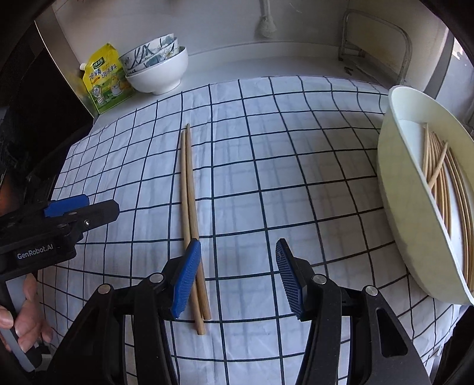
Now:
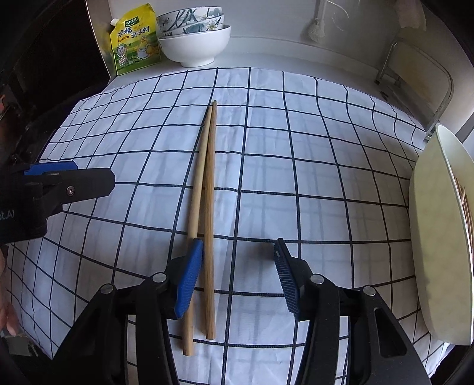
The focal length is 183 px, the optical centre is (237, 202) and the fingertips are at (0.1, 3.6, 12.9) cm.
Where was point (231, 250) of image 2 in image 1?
[212, 245]
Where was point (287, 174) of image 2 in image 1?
[250, 175]
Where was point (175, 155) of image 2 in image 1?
[161, 180]
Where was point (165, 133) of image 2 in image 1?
[149, 163]
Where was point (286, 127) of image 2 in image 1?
[247, 132]
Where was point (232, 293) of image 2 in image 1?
[218, 279]
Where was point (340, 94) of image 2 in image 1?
[295, 85]
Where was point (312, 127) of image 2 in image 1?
[271, 126]
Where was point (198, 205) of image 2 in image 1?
[187, 215]
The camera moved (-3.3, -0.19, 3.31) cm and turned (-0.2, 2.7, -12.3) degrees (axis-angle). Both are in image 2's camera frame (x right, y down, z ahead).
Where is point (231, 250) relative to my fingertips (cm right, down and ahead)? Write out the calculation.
Same point in image 1: (212, 245)
Lens distortion: small
Corrected for the turn = (212, 245) rotated by (0.2, -2.7, 12.3) degrees = (195, 237)
Shift in x = 195 - 231 = -36 px
Pixels from centre = 195 - 237 = -42 px
Depth = (focal length · move right - pixels from centre · move ahead) / shift = (183 · (-3.3) - (-42) · 3.31) / (-36) = (-603.9 - (-139.02)) / (-36) = -464.88 / (-36) = 12.9 cm
Right of the camera = (x - centre x) · depth / focal length = (231 - 237) · 12.9 / 183 = -0.4 cm
Down from the camera = (y - centre y) · depth / focal length = (250 - 202) · 12.9 / 183 = 3.4 cm
Offset = (right, down, depth) - fingertips = (-0.4, 3.4, 12.9) - (0.1, 3.6, 12.9) = (-0.5, -0.2, 0.0) cm
Between the fingers? yes
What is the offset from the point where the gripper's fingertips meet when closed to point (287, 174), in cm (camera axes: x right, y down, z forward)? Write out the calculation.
Same point in image 1: (250, 175)
Lens distortion: small
Corrected for the turn = (250, 175) rotated by (0.2, -2.7, 12.3) degrees = (247, 177)
Shift in x = 247 - 287 = -40 px
Pixels from centre = 247 - 237 = 10 px
Depth = (focal length · move right - pixels from centre · move ahead) / shift = (183 · (-3.3) - 10 · 3.31) / (-40) = (-603.9 - 33.1) / (-40) = -637 / (-40) = 15.9 cm
Right of the camera = (x - centre x) · depth / focal length = (287 - 237) · 15.9 / 183 = 4.3 cm
Down from the camera = (y - centre y) · depth / focal length = (174 - 202) · 15.9 / 183 = -2.4 cm
Offset = (right, down, depth) - fingertips = (4.3, -2.4, 15.9) - (0.1, 3.6, 12.9) = (4.2, -6.0, 3.0) cm
Between the fingers? no
